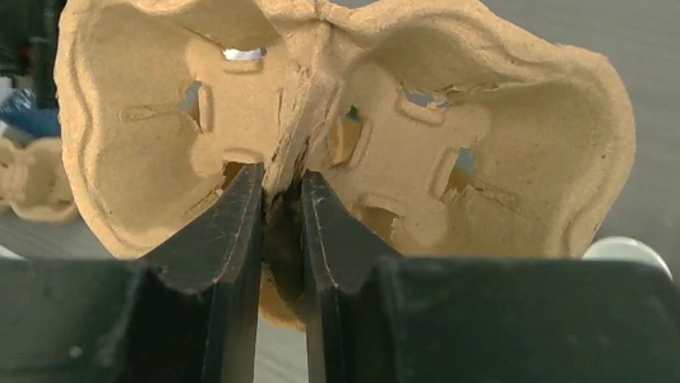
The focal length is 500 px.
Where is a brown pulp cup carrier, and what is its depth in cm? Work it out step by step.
Pixel: (475, 137)
Endpoints: (60, 102), (628, 100)
Apparent size = sqrt((628 - 60)**2 + (102 - 100)**2) = 568 px
True size ~ 17.8 cm
Depth = focal length * true size / apparent size = 500 * 17.8 / 568 = 15.7 cm
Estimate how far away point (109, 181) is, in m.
0.183
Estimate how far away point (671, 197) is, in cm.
49.4
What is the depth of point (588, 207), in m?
0.142
